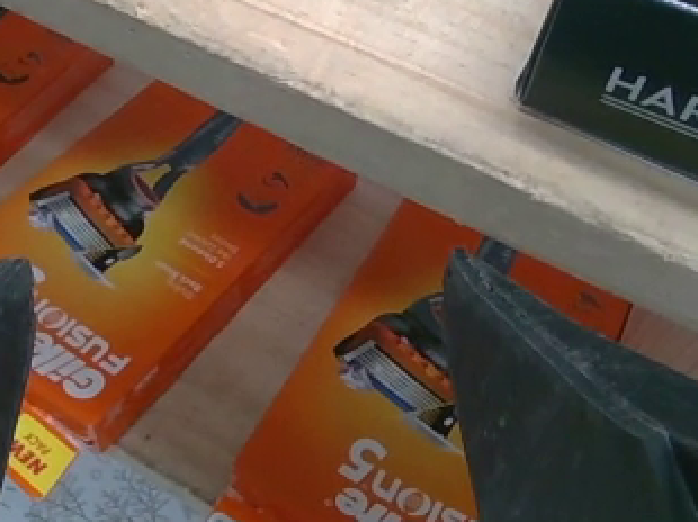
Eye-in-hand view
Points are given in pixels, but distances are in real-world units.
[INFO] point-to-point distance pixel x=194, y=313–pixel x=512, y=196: 21.4 centimeters
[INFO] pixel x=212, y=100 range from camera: 16.1 centimeters
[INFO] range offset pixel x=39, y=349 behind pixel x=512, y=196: 17.7 centimeters
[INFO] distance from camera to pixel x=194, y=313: 33.8 centimeters
